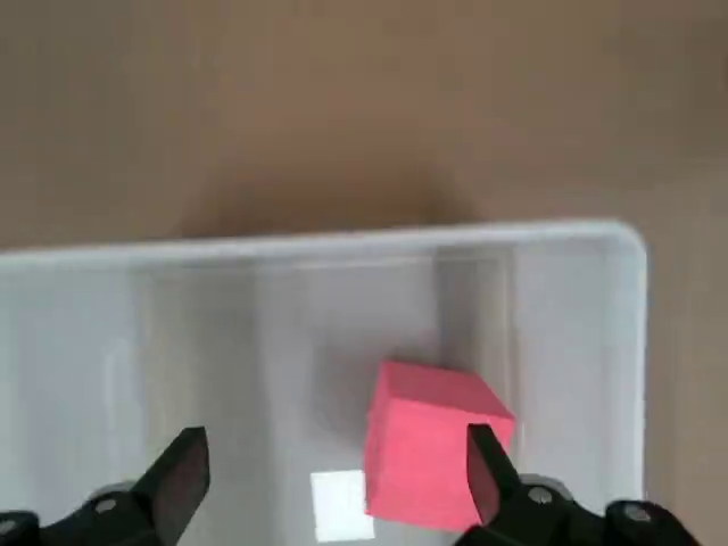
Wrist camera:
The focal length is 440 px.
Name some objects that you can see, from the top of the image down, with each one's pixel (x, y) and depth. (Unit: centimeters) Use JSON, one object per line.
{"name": "white plastic bin", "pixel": [274, 346], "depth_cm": 25.6}
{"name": "pink cube", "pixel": [415, 453], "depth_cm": 19.7}
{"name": "white square paper", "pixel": [338, 496], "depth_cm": 26.6}

